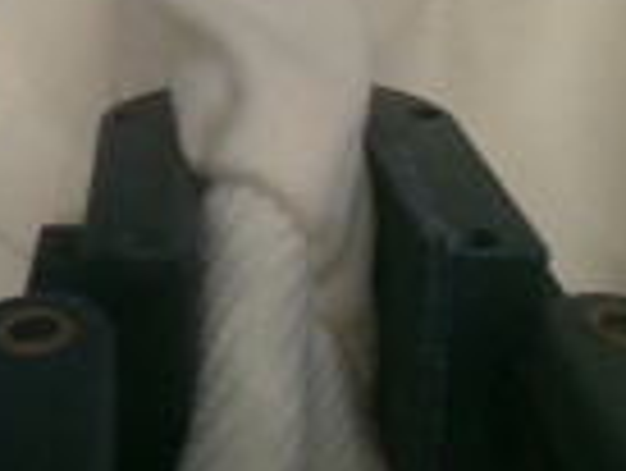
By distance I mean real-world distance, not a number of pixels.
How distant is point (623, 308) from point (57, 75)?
0.097 meters

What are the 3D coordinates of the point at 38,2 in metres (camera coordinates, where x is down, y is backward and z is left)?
(-0.036, -0.149, 0.043)

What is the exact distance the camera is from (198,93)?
0.314ft

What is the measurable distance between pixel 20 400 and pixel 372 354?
38 millimetres

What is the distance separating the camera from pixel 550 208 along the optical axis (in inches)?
5.28

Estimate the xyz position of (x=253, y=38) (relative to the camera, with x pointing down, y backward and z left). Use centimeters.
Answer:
(-1.9, -9.5, 0.6)

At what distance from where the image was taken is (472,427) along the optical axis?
8.1cm

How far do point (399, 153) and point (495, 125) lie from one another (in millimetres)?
49

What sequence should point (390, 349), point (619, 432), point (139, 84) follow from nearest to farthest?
point (619, 432), point (390, 349), point (139, 84)

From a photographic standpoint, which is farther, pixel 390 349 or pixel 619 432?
pixel 390 349

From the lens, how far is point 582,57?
14.3cm

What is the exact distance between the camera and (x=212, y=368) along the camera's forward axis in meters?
0.083

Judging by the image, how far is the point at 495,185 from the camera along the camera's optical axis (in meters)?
0.088

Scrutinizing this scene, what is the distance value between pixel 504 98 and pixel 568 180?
14mm

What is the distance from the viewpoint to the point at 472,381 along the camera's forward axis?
3.14 inches

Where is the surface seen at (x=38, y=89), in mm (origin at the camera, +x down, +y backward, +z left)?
(-22, -146, 42)

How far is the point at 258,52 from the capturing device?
0.094 meters

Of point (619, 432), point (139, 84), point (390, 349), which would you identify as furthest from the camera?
point (139, 84)

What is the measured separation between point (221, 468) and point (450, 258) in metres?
0.025

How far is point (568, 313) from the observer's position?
0.076 m

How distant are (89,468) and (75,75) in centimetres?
10.0
